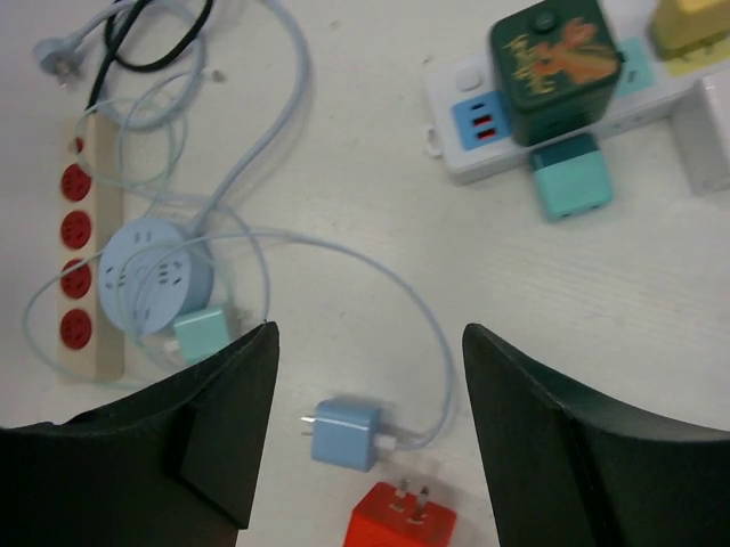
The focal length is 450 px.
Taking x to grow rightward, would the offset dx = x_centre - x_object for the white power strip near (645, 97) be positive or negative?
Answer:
Negative.
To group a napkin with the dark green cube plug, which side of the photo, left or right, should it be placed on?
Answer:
Right.
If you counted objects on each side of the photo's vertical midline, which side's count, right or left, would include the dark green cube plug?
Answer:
Right.
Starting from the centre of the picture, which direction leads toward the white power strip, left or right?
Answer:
Right.
